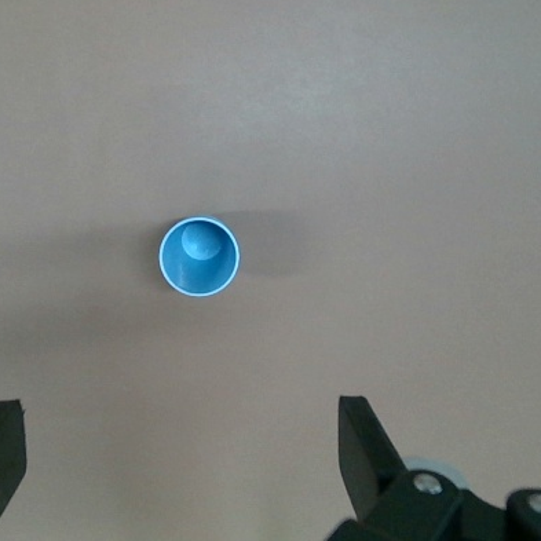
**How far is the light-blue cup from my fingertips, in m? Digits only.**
0.45

